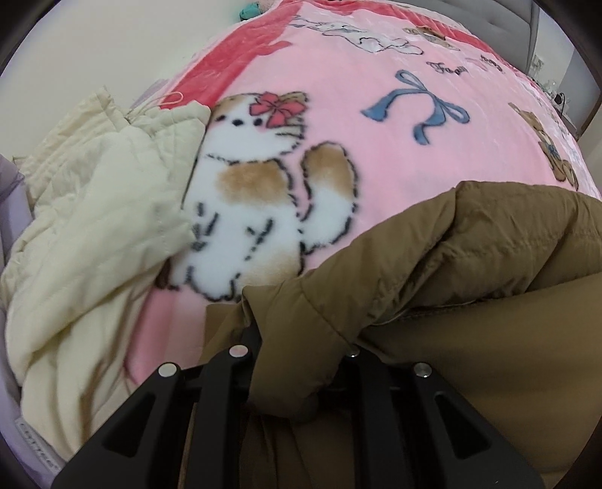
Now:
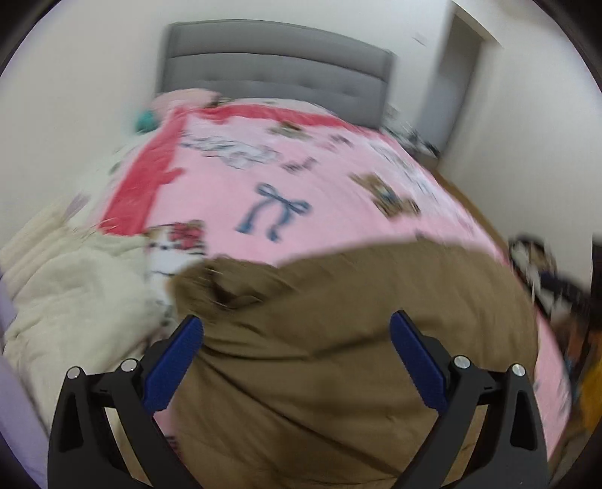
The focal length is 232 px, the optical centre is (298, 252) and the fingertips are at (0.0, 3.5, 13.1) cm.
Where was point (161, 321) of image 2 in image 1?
[189, 243]
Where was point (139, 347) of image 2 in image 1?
[133, 288]
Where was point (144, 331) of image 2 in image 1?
[137, 262]
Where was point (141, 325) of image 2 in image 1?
[135, 252]
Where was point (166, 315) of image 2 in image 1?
[206, 230]
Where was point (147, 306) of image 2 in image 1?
[154, 216]
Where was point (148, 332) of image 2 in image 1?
[147, 264]
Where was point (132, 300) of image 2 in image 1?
[126, 202]
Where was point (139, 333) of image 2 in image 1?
[127, 267]
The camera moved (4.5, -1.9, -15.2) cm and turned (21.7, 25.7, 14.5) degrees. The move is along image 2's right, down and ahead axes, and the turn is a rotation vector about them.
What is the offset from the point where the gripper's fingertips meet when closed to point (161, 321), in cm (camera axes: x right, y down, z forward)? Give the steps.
Match in image 1: (189, 243)
Lens distortion: too large to triangulate
Depth ≈ 23.5 cm
Right of the camera ≈ -16.5 cm
Down from the camera ≈ 8.3 cm
From the fingertips = (right, down, depth) − fingertips = (-16.5, 8.3, 23.5) − (0.0, 3.5, 13.1) = (-16.5, 4.8, 10.4) cm
Between the fingers? no
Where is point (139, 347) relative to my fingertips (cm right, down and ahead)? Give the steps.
Match in image 1: (133, 288)
Lens distortion: significant, but it mostly cancels in the depth
Corrected for the turn = (133, 288) rotated by (-21.7, -25.7, -14.5) degrees = (-181, 586)
Shift in x = -181 − 139 = -320 px
Pixels from centre = -181 − 298 = -479 px
Depth = (focal length × move right − pixels from centre × move ahead) / shift = (232 × 4.5 − (-479) × (-15.2)) / (-320) = (1044 − 7280.8) / (-320) = -6236.8 / (-320) = 19.5 cm
Right of the camera ≈ -17.5 cm
Down from the camera ≈ 10.4 cm
From the fingertips = (right, down, depth) − fingertips = (-17.5, 10.4, 19.5) − (0.0, 3.5, 13.1) = (-17.5, 6.9, 6.4) cm
Between the fingers? no
